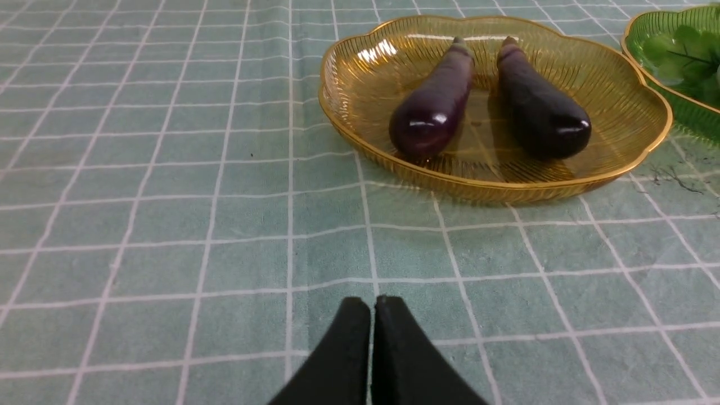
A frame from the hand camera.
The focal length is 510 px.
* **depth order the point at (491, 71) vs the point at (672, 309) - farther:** point at (491, 71)
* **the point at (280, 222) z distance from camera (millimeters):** 312
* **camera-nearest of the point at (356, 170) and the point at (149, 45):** point at (356, 170)
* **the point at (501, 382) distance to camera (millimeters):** 237
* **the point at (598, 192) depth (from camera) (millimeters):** 340
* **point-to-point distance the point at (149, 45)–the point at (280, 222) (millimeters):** 278
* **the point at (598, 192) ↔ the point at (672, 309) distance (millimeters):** 94
